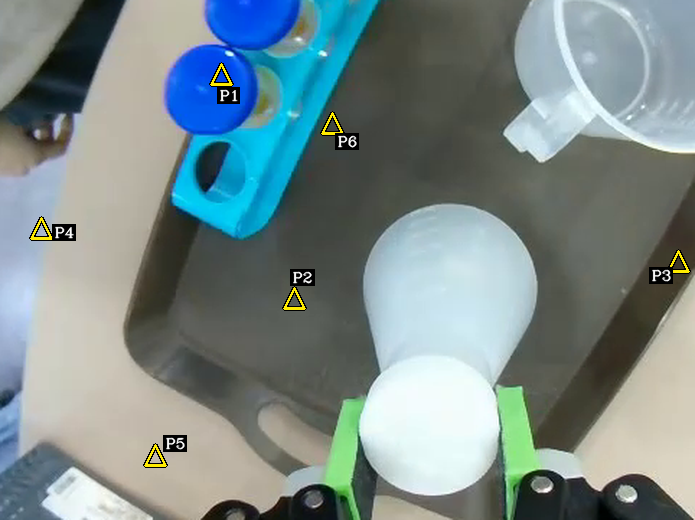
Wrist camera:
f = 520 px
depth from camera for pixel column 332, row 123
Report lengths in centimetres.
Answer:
28.8 centimeters
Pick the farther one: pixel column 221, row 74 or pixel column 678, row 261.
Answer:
pixel column 678, row 261
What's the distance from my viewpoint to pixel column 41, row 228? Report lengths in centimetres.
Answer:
135.7 centimeters
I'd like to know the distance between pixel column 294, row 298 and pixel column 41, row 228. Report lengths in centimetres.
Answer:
135.9 centimeters
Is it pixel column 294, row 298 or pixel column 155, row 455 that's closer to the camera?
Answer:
pixel column 294, row 298
